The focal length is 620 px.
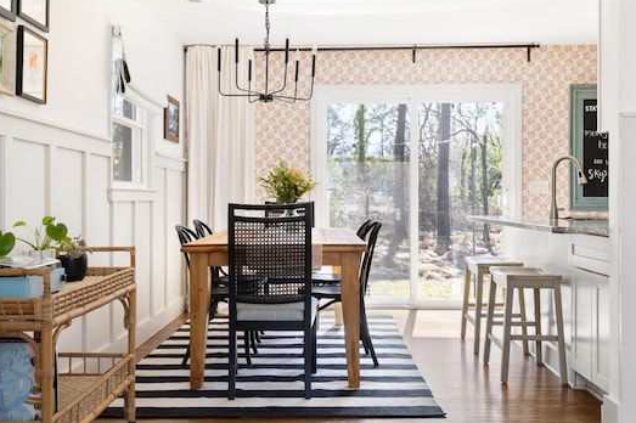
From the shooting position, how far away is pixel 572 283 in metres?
3.46

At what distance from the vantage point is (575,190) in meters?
6.03

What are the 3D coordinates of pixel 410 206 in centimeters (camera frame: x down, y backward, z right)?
(-5, -617, 92)

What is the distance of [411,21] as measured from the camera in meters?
5.26

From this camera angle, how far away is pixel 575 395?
3310 mm

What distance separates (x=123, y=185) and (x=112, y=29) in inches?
42.0

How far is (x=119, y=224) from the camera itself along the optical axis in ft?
13.6

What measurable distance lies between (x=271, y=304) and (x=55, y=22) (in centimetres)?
185

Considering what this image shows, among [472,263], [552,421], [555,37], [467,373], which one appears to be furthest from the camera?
[555,37]

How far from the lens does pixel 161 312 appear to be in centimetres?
513

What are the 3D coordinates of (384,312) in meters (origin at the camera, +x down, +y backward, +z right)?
(0.96, -5.88, 0.63)

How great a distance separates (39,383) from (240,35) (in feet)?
14.3

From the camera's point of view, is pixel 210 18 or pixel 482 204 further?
pixel 482 204

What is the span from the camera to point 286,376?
3638 millimetres

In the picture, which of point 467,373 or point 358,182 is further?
point 358,182

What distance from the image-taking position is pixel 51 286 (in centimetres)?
204

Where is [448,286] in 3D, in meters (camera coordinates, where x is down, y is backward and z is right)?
(0.74, -6.18, 1.29)

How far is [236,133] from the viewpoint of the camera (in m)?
6.02

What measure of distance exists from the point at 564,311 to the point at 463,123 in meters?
2.95

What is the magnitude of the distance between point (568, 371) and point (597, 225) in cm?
84

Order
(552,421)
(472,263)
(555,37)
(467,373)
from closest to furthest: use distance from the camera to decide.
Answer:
(552,421) → (467,373) → (472,263) → (555,37)

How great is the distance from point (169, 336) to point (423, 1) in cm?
325

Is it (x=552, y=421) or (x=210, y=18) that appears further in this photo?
(x=210, y=18)
